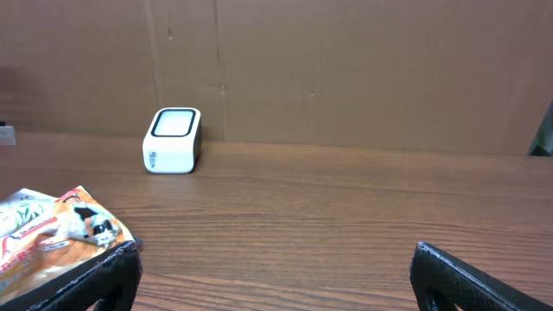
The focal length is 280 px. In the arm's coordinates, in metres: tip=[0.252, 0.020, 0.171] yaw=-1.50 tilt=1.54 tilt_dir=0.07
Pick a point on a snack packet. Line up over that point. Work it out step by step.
Snack packet: pixel (72, 229)
Where the gripper would land: below the picture
Error right in the picture: about -0.218 m
Error up in the picture: about 0.162 m
Picture right, in the arm's axes = (cos(yaw), sin(yaw)) = (cos(-1.50), sin(-1.50)) = (0.071, -0.997)
Picture up, in the arm's axes = (-sin(yaw), cos(yaw)) = (0.997, 0.071)
Move = error right * picture right + error up * picture up = -0.218 * (0.071, -0.997) + 0.162 * (0.997, 0.071) = (0.146, 0.229) m
Target = tip + move = (0.252, 0.020) + (0.146, 0.229) = (0.398, 0.249) m
Distance to move = sqrt(0.146^2 + 0.229^2) = 0.272 m
Lined up before the move (within 0.02 m)? 0.272 >= 0.02, so no
